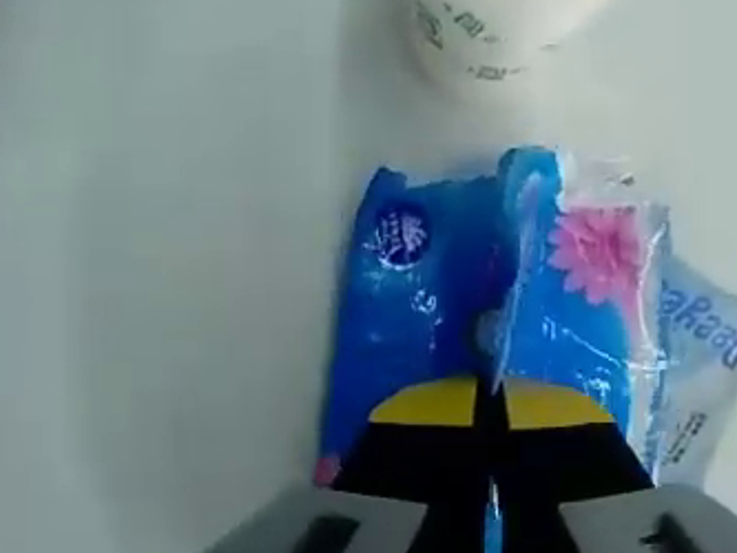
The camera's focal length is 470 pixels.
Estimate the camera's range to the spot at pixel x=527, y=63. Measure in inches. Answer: 5.5 inches
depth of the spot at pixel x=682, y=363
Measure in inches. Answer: 5.7 inches
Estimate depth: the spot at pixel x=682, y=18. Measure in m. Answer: 0.188 meters
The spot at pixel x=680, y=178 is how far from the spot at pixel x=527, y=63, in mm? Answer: 98 millimeters
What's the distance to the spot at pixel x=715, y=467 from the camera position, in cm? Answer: 15.3 centimeters
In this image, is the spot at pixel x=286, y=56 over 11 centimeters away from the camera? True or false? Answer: true
